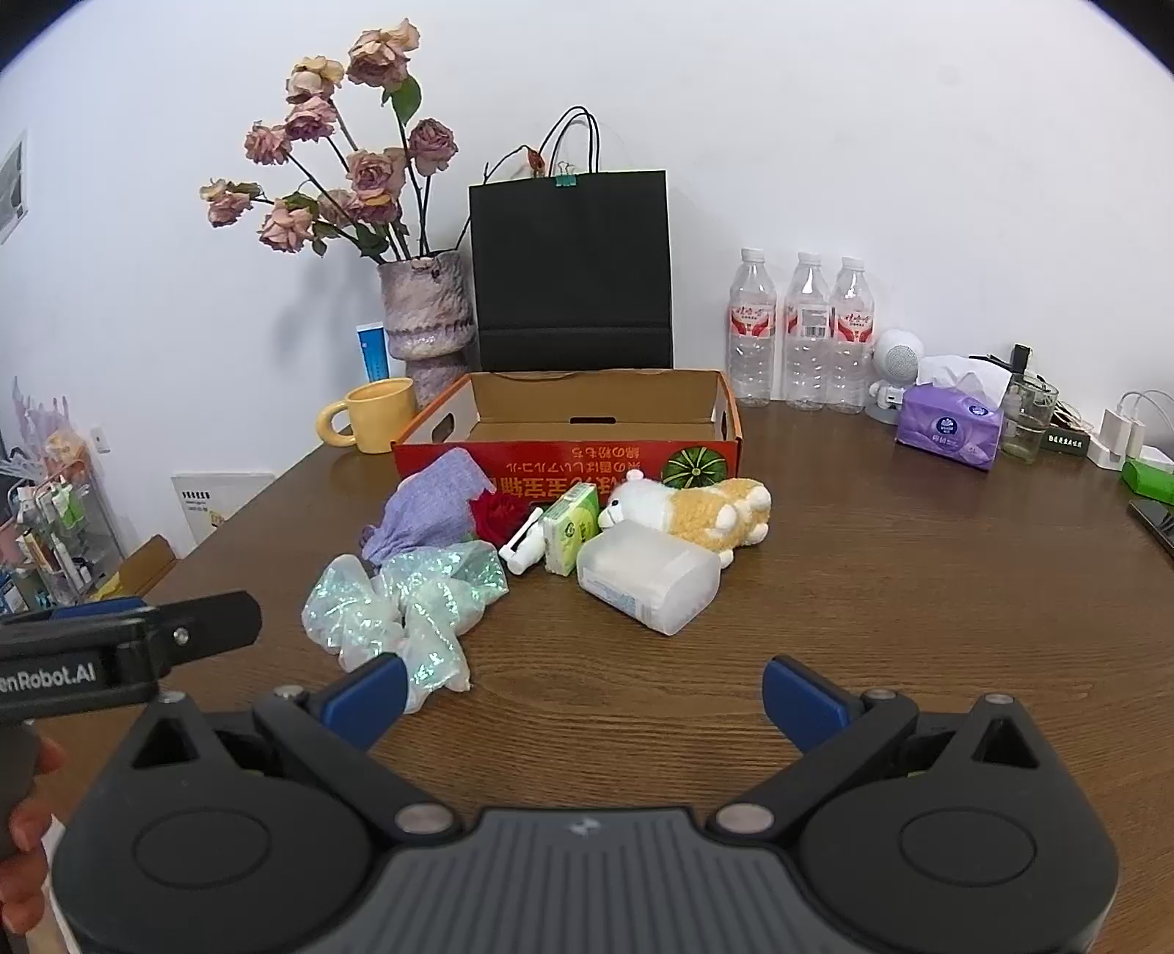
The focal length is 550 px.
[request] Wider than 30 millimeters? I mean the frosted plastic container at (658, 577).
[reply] Yes.
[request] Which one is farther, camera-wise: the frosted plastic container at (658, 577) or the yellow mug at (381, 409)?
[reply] yellow mug
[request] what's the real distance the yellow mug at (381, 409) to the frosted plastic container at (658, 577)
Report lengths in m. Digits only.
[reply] 0.467
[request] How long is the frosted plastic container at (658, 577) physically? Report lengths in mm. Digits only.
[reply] 98
